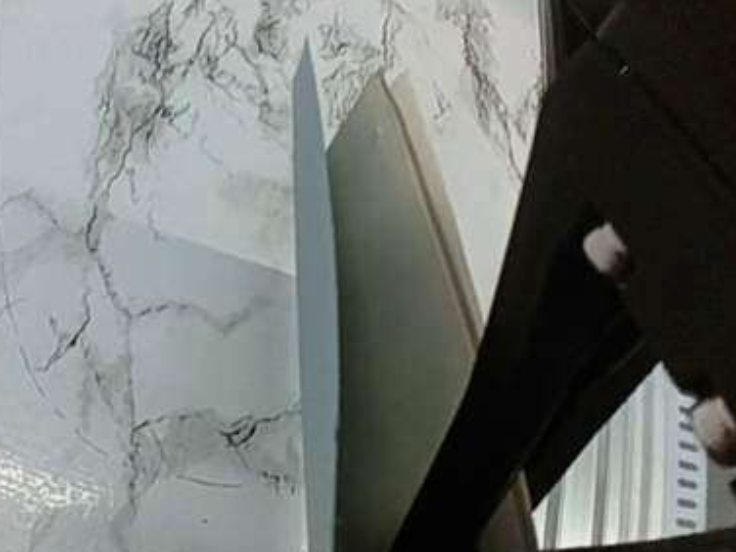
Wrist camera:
Prompt: Work out how far the spot at (216,294) is from the camera's viewpoint. In millimeters, please. No need to be exact.
Response: About 247mm.

Prompt: Could you check which is nearer to the camera, the spot at (688,547) or the spot at (186,130)?
Response: It's the spot at (688,547).

Prompt: Estimate, in the real 3D scene, the distance from the spot at (688,547) to the spot at (496,494). In millimeters, please. No need to be exact.
Response: The distance is about 36mm.

